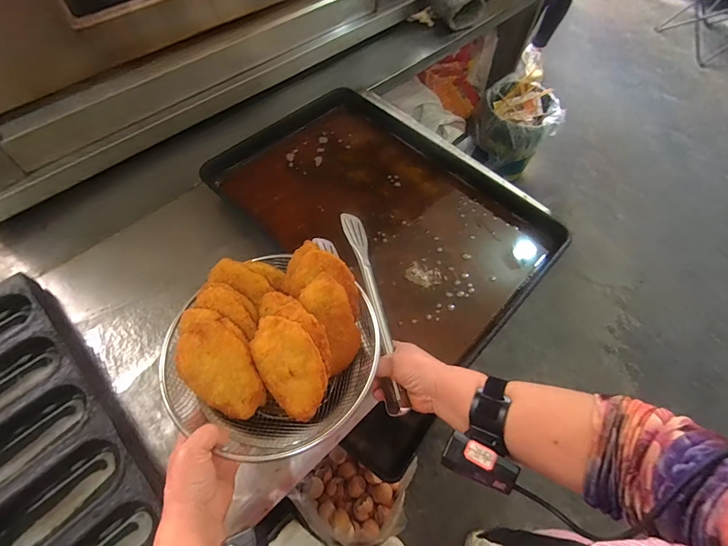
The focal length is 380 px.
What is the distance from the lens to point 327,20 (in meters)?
0.998

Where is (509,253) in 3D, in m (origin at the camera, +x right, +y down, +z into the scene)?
(0.268, -0.036, 0.692)

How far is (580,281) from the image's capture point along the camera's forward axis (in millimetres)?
1530

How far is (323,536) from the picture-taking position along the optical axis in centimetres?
77.5

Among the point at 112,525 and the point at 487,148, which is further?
the point at 487,148

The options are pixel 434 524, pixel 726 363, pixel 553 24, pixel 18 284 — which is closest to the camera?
pixel 18 284

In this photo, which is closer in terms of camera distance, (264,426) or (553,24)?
(264,426)

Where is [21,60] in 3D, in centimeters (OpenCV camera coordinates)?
(-59.0, -36.6, 64.8)

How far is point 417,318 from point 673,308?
1.444m

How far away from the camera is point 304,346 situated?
1.388 ft

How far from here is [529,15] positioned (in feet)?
4.645

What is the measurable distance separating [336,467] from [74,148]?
912 mm

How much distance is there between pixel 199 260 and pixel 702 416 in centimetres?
176.4

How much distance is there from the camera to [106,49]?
73.1 centimetres

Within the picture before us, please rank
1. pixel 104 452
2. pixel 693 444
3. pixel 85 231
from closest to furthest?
pixel 693 444, pixel 104 452, pixel 85 231

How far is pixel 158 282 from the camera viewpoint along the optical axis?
2.148 ft

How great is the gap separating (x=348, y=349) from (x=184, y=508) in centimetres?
23.6

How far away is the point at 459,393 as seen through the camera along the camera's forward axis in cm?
41.0

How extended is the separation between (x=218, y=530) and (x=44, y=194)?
77.4cm

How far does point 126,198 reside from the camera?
0.849 meters

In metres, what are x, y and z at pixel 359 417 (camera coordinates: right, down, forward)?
(-0.007, 0.219, 0.570)

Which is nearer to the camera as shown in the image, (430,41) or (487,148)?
(430,41)

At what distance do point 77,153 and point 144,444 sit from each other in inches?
24.27
